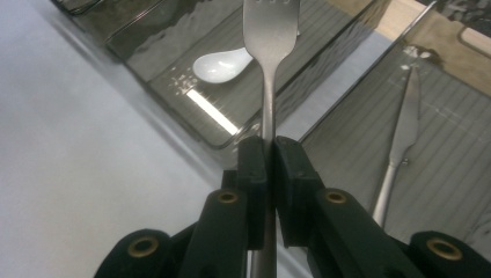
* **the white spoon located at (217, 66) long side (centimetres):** 6.2
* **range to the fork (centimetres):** 9.5
